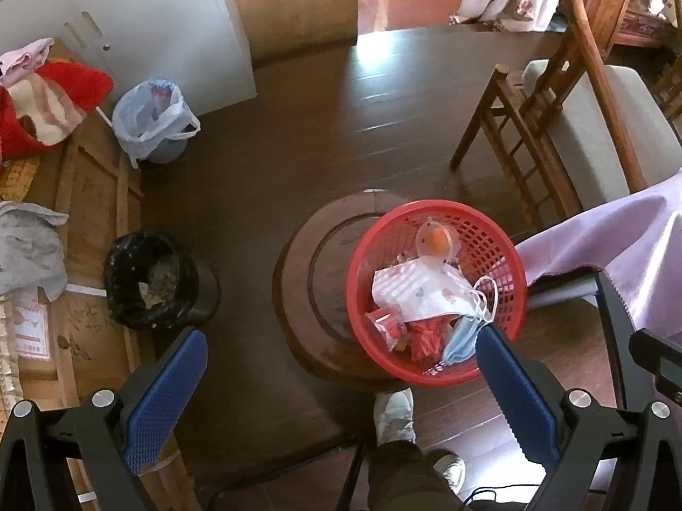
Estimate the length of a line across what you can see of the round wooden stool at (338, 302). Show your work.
Real span ≈ 31.0 cm
Endpoints: (337, 382), (340, 199)
Apparent span = sqrt((340 - 337)^2 + (382 - 199)^2) = 183 px
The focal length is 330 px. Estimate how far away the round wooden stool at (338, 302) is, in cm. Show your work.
Distance from the camera = focal length * real span / apparent span = 330 * 31.0 / 183 = 55.9 cm
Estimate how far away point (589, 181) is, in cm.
49.5
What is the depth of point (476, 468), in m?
0.730
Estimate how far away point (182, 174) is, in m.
1.056
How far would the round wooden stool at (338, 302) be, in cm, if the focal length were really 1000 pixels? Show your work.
Distance from the camera = focal length * real span / apparent span = 1000 * 31.0 / 183 = 169.4 cm
